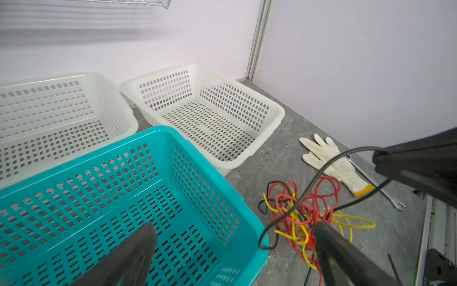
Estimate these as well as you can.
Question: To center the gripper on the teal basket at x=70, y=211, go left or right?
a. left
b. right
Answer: a.

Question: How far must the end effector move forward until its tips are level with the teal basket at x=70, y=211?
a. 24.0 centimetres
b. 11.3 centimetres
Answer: b.

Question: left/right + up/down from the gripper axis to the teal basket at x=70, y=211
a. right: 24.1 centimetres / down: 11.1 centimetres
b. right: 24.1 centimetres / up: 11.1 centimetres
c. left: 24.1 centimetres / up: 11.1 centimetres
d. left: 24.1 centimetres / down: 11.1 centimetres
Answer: d.

